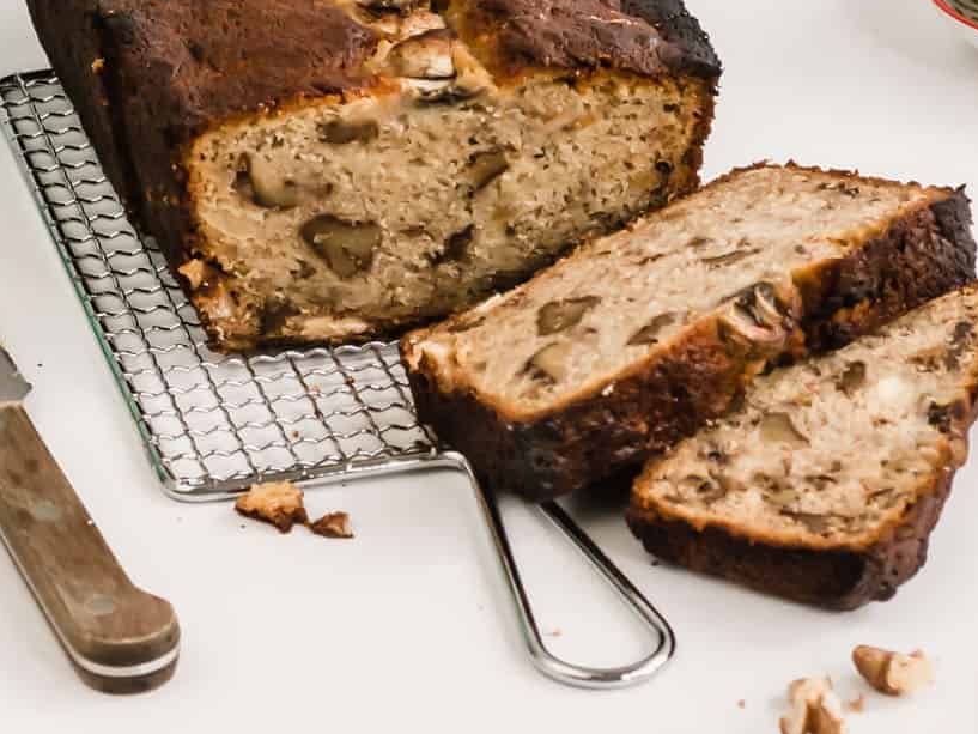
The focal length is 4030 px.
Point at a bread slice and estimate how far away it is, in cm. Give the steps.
Location: (680, 319)
Edges: (429, 424), (965, 193)
Size in the image = √((965 - 429)² + (424 - 193)²) = 584 px
Actual size ≈ 12.2 cm
Distance = focal length · actual size / size in the image = 4030 · 12.2 / 584 = 84.2 cm
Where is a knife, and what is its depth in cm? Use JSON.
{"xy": [4, 449], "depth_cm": 82.5}
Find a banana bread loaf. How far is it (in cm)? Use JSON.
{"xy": [347, 50], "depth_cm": 87.1}
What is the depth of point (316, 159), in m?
0.87
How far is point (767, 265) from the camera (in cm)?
84.8
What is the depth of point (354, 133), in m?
0.86
